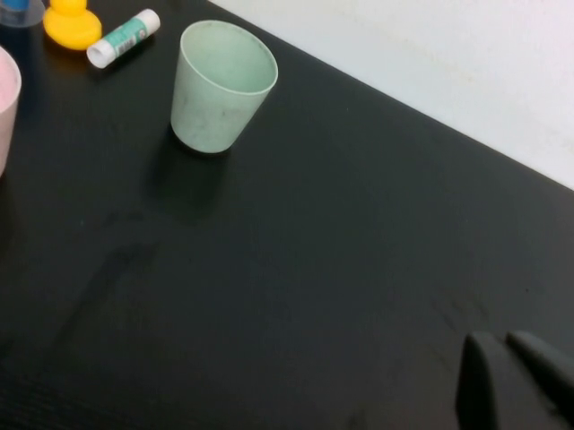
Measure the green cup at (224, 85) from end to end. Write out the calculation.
Actual size ≈ 12.1 cm
Endpoints: (216, 152), (233, 25)
Size in the image = sqrt((233 - 216)^2 + (152 - 25)^2) = 128 px
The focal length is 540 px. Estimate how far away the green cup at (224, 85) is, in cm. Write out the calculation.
Distance = focal length * actual size / size in the image = 540 * 12.1 / 128 = 51.0 cm
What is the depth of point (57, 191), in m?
0.452
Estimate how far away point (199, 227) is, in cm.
48.9
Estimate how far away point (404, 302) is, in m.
0.539
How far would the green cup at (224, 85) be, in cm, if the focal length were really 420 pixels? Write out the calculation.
Distance = focal length * actual size / size in the image = 420 * 12.1 / 128 = 39.7 cm
